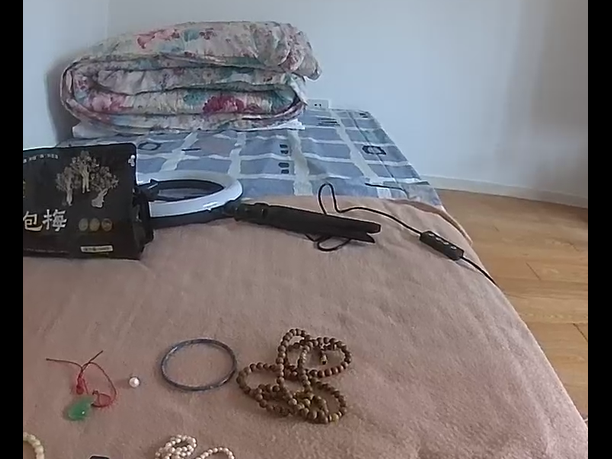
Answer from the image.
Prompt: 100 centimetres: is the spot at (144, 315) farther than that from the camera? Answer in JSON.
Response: {"result": false}

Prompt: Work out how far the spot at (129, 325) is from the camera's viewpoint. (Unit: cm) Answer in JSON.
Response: {"result_cm": 45.7}

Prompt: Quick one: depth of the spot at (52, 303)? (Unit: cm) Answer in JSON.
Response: {"result_cm": 48.8}

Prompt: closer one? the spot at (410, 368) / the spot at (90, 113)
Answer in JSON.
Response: {"result": "spot at (410, 368)"}

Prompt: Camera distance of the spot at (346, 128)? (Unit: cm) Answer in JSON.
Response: {"result_cm": 146.5}

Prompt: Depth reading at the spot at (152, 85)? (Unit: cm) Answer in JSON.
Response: {"result_cm": 127.4}

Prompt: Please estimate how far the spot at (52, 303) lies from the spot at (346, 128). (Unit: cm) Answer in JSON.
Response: {"result_cm": 113.7}

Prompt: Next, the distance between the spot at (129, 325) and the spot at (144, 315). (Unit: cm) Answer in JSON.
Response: {"result_cm": 2.1}

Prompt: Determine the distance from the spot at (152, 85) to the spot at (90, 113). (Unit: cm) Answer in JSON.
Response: {"result_cm": 20.1}

